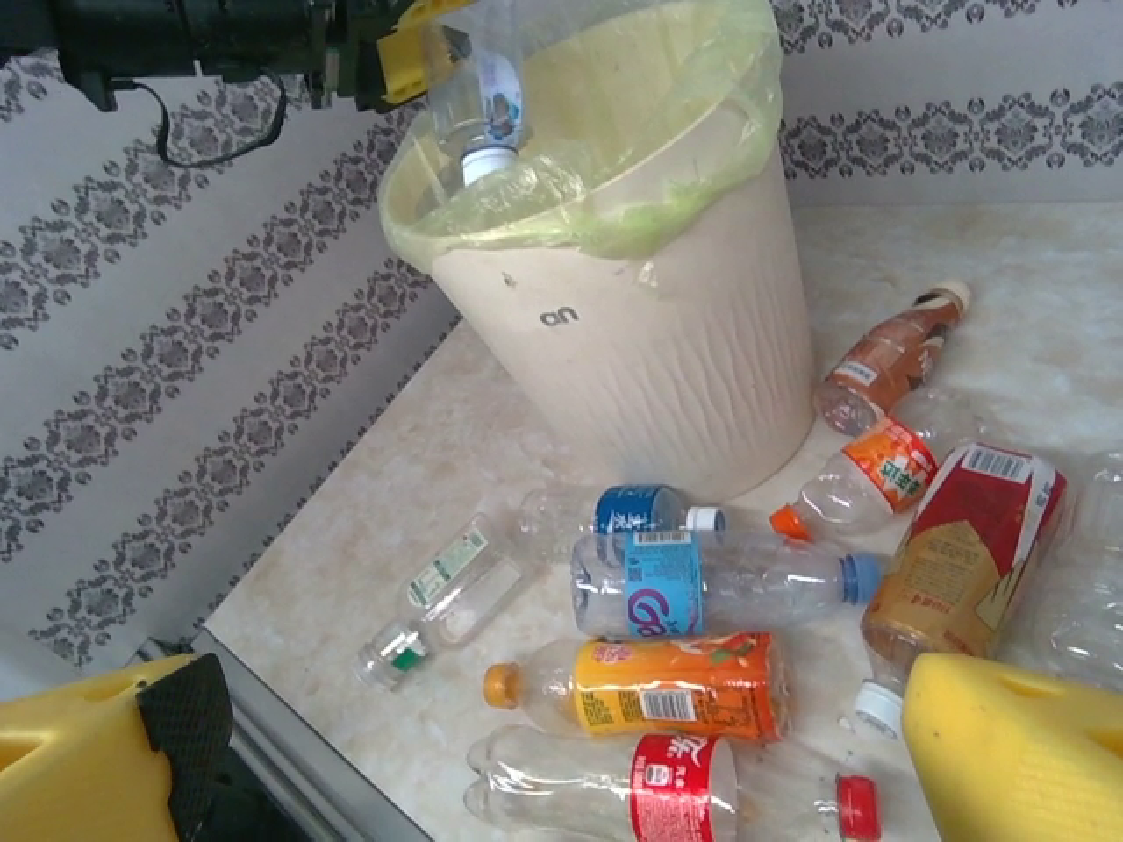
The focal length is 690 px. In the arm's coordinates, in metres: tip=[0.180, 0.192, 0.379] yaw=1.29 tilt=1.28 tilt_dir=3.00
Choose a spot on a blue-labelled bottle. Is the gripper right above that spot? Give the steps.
Blue-labelled bottle: pixel (720, 581)
Where the gripper would land: below the picture
Gap right in the picture ≈ -0.030 m
Gap up in the picture ≈ 0.210 m
Picture right, in the arm's axes = (cos(yaw), sin(yaw)) = (cos(1.29), sin(1.29)) = (0.277, 0.961)
Picture up, in the arm's axes = (-sin(yaw), cos(yaw)) = (-0.961, 0.277)
Move = gap right · picture right + gap up · picture up = -0.030 · (0.277, 0.961) + 0.210 · (-0.961, 0.277) = (-0.210, 0.029) m
New position = tip + move = (0.180, 0.192) + (-0.210, 0.029) = (-0.030, 0.221) m
Length of the move = √((-0.210)² + 0.029²) = 0.212 m
Lined up (within 0.02 m)? 0.212 ≥ 0.02, so no
